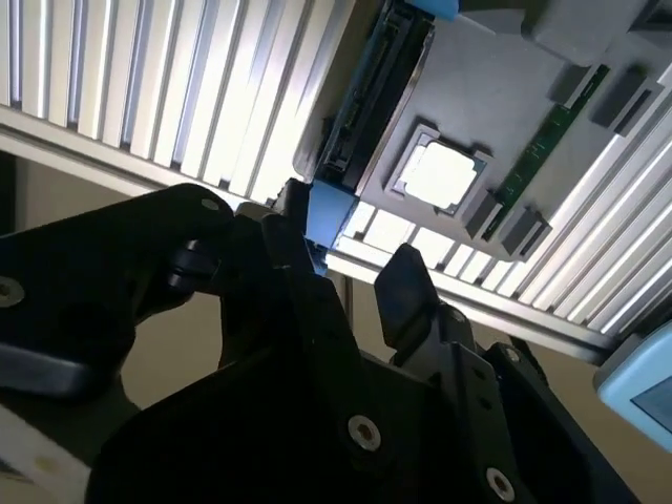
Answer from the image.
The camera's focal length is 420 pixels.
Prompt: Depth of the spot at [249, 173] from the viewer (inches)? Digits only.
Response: 13.2

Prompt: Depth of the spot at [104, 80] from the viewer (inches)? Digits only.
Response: 12.0

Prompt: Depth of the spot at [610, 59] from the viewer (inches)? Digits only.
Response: 10.4

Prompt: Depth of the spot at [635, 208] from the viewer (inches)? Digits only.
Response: 12.9

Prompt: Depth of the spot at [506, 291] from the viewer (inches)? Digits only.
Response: 14.9

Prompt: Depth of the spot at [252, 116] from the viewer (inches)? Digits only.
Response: 12.2

